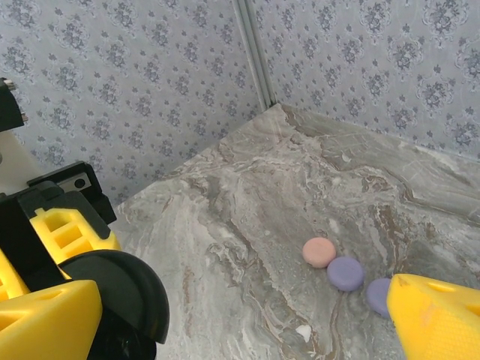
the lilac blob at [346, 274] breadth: 4.8 centimetres
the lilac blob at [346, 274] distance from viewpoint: 40.0 centimetres
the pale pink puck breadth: 4.7 centimetres
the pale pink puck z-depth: 43.8 centimetres
